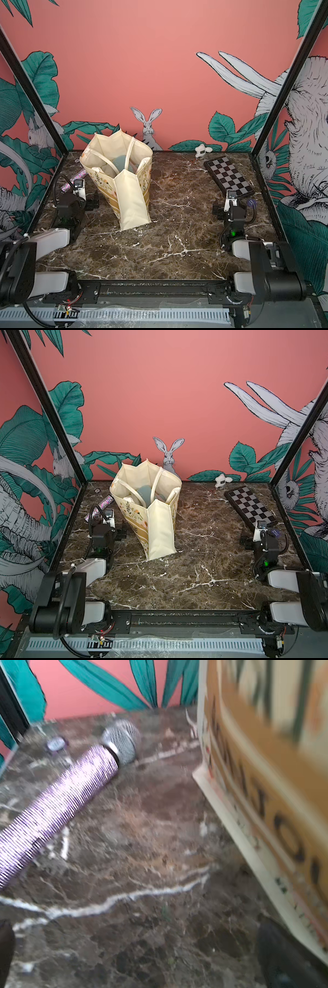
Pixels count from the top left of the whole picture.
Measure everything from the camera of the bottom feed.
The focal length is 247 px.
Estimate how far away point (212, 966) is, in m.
0.179
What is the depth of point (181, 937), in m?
0.194
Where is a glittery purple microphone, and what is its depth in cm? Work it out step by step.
Position in the image: (47, 813)
Endpoints: (43, 792), (70, 819)
Span in the image = √((70 − 43)² + (819 − 792)²) = 38 px
True span ≈ 4.1 cm
Distance from the camera = focal length × true span ÷ span in the image = 247 × 4.1 ÷ 38 = 26.6 cm
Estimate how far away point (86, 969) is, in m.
0.190
